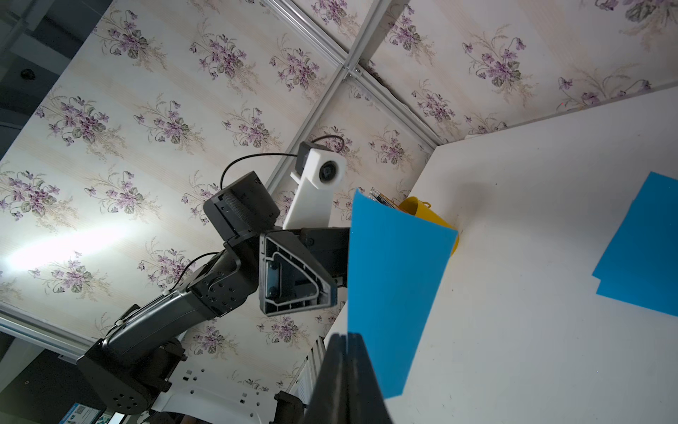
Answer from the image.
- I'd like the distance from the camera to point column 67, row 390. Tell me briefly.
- About 0.654 metres from the camera.
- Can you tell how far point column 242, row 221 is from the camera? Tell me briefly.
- Somewhere near 0.271 metres.
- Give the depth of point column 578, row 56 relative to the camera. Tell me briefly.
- Around 0.383 metres.
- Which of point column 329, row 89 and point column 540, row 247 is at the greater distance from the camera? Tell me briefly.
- Looks like point column 329, row 89.
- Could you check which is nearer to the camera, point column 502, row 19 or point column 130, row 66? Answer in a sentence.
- That would be point column 502, row 19.
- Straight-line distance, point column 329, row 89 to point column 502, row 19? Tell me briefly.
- Approximately 0.438 metres.
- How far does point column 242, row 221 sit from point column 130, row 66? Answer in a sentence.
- It comes to 0.661 metres.
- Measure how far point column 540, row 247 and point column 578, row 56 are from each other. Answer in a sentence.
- It comes to 0.300 metres.
